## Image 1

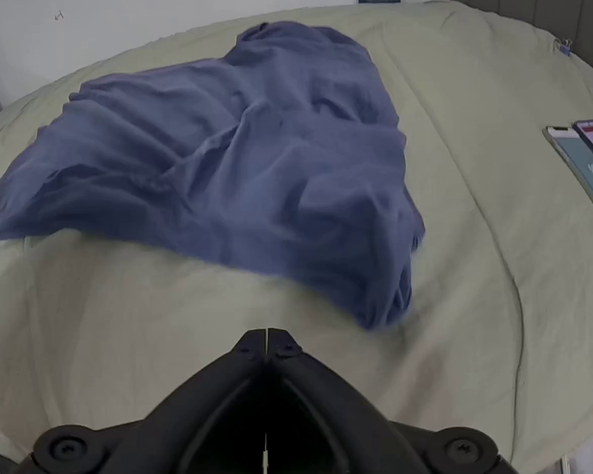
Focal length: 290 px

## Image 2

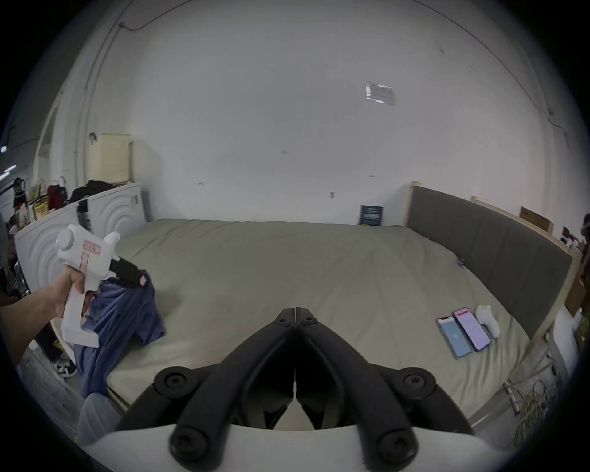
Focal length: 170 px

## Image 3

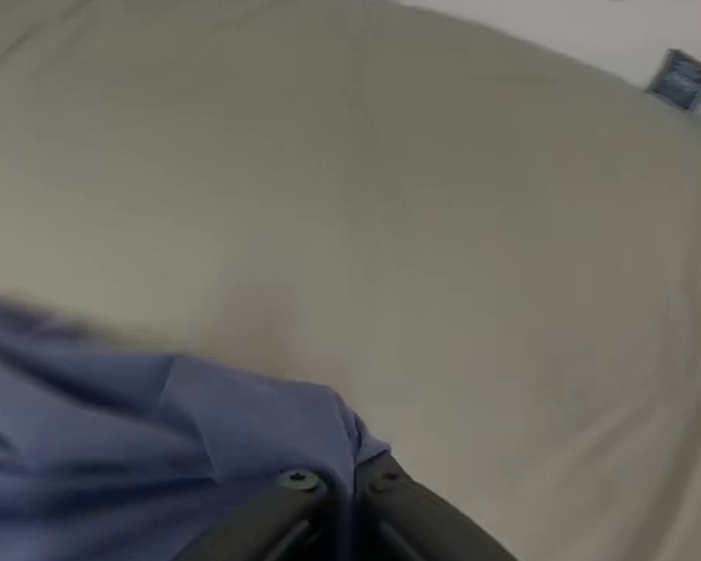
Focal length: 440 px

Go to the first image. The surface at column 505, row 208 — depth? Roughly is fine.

Estimated at 20 cm.

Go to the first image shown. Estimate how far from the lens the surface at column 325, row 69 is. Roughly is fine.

The camera is 33 cm from the surface at column 325, row 69.

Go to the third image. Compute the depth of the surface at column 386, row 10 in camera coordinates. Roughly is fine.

83 cm or so.

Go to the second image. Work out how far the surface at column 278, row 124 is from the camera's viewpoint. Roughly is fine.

Roughly 101 cm from the viewpoint.

